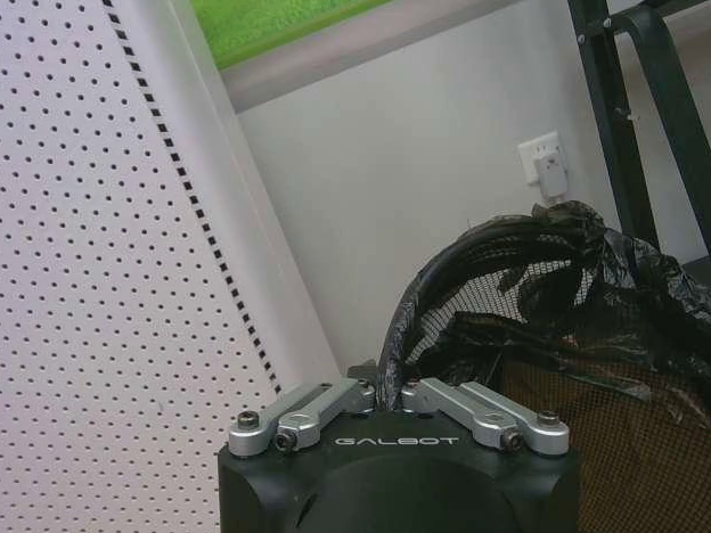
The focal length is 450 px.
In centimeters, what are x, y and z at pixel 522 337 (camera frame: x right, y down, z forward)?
(10.7, 4.6, 28.5)

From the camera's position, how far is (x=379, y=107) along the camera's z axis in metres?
0.901

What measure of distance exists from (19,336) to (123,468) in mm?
173

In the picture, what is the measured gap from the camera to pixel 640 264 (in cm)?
25.9

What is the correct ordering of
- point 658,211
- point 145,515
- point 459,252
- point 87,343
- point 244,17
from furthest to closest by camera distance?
point 658,211, point 244,17, point 145,515, point 87,343, point 459,252

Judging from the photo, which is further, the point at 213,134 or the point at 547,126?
the point at 547,126

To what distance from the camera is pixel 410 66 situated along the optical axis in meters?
0.884

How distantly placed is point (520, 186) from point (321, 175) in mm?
414

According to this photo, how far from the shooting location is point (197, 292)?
1.447 ft

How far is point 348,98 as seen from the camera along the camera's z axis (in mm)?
896

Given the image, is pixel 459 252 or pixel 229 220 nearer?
pixel 459 252

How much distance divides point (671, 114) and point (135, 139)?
70.0 centimetres

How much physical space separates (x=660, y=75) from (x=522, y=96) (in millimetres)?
290

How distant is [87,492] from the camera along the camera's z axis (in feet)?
1.573

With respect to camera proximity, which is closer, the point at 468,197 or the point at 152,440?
the point at 152,440

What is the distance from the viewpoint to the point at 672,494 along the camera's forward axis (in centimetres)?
24.7

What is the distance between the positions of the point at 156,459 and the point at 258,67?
72.2 centimetres

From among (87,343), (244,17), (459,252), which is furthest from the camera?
(244,17)

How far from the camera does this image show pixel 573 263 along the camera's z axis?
26.9cm

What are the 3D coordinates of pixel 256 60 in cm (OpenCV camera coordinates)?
(-19.3, -40.1, 87.9)

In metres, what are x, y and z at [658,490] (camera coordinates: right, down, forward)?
(0.173, 0.128, 0.252)

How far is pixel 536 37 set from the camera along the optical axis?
0.874 m

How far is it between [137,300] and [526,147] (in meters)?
0.787
